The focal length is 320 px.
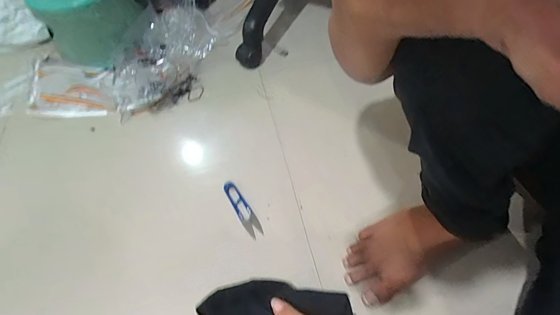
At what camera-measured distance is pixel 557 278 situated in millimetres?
367

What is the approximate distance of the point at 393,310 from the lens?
1.533 ft

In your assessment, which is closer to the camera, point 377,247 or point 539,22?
point 539,22

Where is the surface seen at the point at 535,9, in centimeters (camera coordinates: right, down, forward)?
(7.2, -4.1, 9.0)

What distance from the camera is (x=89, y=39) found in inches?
29.35

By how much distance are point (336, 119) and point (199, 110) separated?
1.016 feet

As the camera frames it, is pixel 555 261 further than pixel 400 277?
No

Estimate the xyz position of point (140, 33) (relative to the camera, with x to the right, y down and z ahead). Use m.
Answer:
(-0.341, -0.302, 0.787)

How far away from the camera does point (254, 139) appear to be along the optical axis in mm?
780

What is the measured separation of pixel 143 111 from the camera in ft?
2.287

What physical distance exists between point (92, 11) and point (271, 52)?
0.385 meters

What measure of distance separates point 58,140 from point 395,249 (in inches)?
27.38

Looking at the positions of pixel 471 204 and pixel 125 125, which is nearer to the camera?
pixel 471 204

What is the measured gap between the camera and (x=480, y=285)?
1.564 feet

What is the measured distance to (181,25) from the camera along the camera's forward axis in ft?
2.512

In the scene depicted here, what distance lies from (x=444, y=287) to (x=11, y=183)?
0.800m

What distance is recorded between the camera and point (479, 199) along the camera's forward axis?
392mm

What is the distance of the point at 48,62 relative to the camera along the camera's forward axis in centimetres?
73.8

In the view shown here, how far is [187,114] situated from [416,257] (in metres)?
0.542

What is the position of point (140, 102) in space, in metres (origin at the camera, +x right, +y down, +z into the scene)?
(-0.297, -0.116, 0.685)

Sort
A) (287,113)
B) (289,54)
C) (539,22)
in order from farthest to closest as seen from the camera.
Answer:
(289,54), (287,113), (539,22)

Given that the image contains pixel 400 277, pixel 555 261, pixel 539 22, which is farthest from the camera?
pixel 400 277

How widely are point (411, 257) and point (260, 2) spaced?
620 mm
